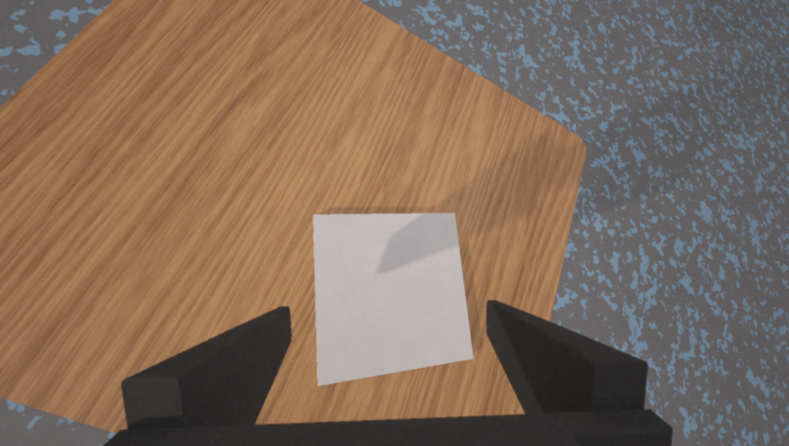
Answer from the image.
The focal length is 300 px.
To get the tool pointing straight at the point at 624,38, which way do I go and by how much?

245 mm to the right; 210 mm up

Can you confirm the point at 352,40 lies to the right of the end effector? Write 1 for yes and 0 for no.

0

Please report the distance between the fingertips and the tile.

~42 mm

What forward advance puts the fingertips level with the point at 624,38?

~196 mm

